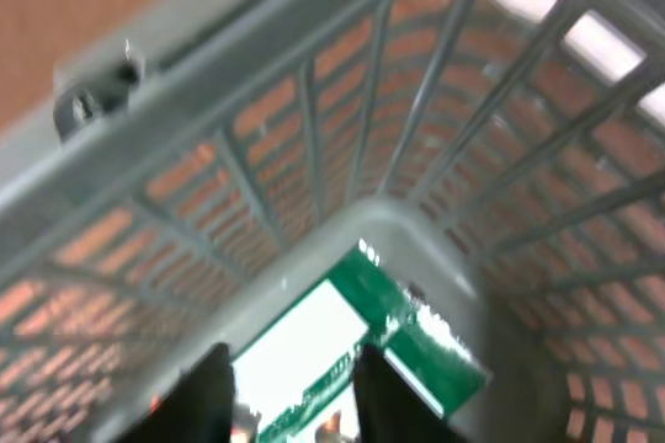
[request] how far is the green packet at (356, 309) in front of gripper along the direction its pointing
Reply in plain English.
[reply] The forward offset of the green packet at (356, 309) from the gripper's fingertips along the approach axis is 18.5 centimeters.
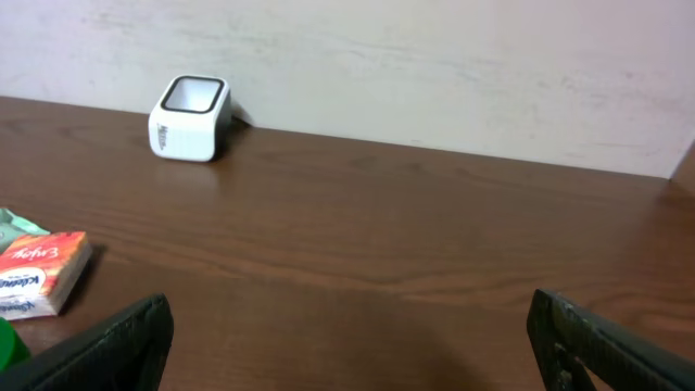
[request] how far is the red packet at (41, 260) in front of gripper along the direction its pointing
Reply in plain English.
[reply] The forward offset of the red packet at (41, 260) from the gripper's fingertips along the approach axis is 14.9 centimeters.
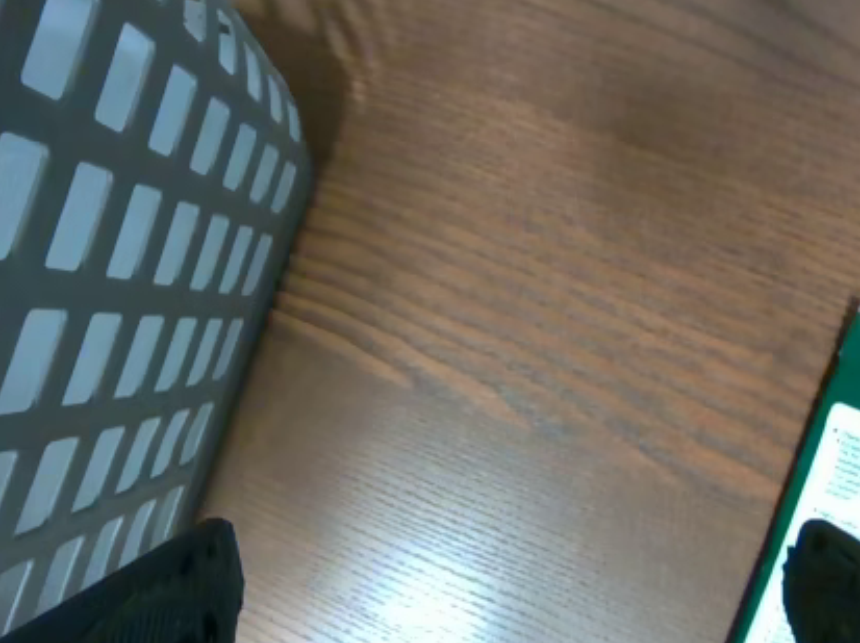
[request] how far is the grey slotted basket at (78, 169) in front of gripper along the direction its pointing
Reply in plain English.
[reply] The forward offset of the grey slotted basket at (78, 169) from the gripper's fingertips along the approach axis is 8.4 centimeters.
